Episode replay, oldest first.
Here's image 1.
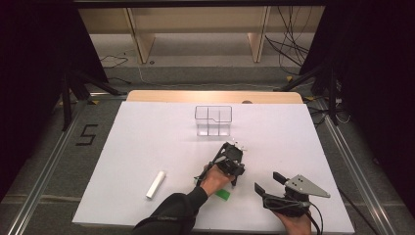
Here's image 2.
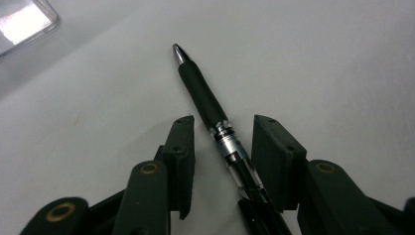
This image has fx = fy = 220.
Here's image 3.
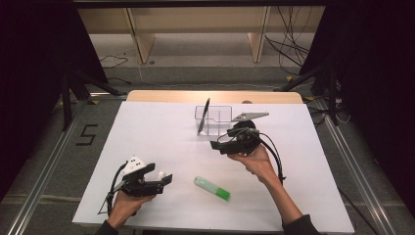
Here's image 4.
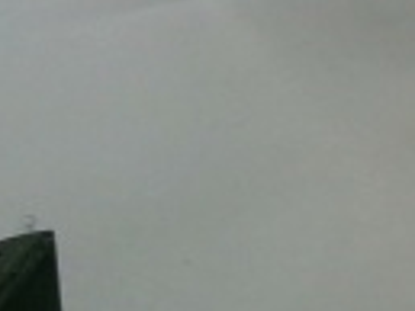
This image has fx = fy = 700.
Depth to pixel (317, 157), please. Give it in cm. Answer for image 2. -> 11.3
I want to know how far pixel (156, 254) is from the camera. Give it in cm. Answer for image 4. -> 17.9
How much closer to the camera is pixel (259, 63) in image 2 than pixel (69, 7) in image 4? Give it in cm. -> 11.7
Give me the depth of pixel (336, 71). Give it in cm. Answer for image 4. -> 24.3
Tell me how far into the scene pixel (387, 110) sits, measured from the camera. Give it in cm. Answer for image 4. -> 23.2
